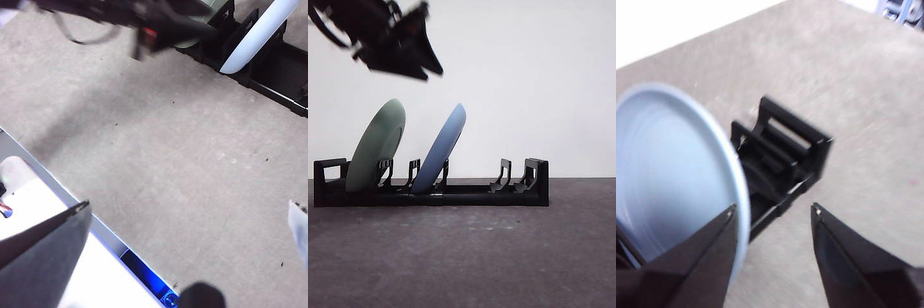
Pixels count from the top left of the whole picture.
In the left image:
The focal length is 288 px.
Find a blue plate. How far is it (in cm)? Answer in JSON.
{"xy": [260, 29], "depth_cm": 37.8}
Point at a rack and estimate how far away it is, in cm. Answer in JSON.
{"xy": [300, 73], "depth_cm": 54.2}
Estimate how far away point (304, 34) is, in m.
0.584
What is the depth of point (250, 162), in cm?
49.7
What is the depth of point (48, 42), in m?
0.713
